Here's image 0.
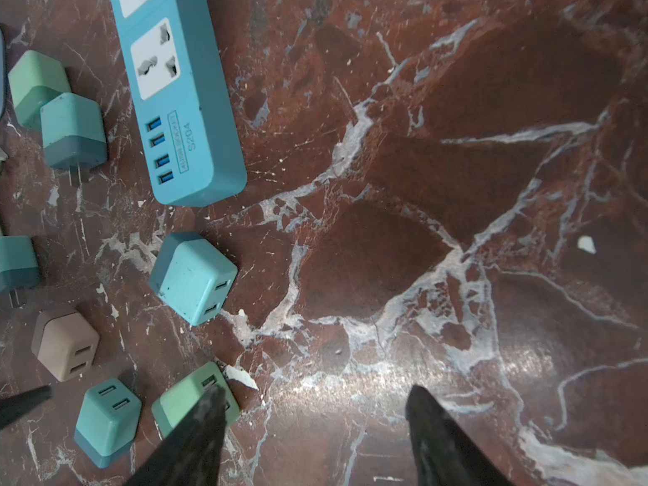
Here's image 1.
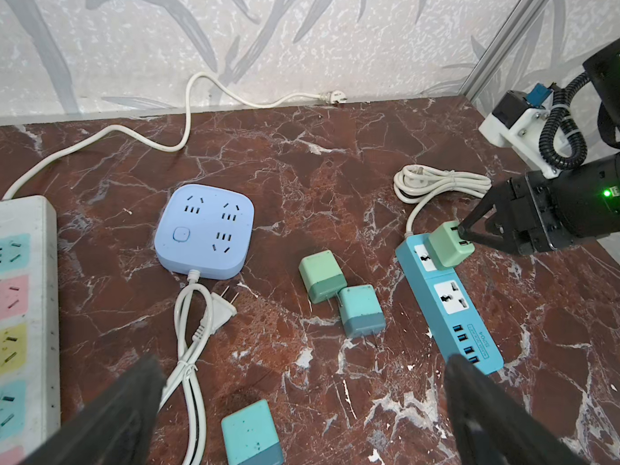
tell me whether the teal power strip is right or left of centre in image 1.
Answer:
right
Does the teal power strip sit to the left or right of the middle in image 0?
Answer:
left
